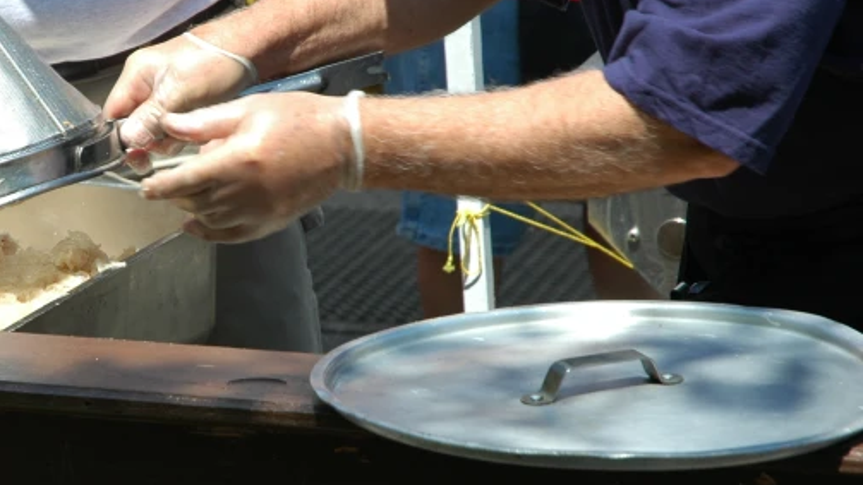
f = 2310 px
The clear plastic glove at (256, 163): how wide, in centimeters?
10.2 cm

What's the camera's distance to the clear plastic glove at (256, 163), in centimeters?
171.6 cm

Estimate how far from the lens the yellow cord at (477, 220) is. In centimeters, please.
289.4 cm

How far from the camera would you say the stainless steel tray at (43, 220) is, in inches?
89.4 in

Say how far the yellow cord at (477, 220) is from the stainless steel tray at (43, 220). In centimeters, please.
80.1 cm

